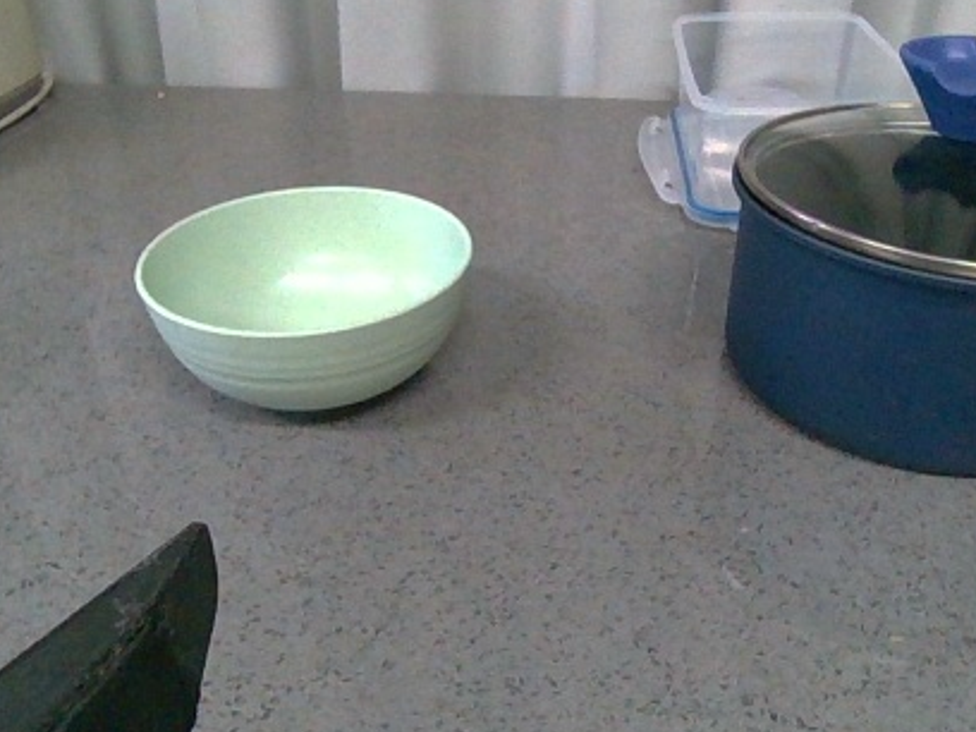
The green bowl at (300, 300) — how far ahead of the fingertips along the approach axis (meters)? About 0.318 meters
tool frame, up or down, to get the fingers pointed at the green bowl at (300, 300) Down
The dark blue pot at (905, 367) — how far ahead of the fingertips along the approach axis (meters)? About 0.211 meters
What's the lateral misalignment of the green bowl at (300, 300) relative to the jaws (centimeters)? Left by 10.7 centimeters
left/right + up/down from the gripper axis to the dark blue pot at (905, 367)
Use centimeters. Right by 13.1 centimeters; down by 10.8 centimeters
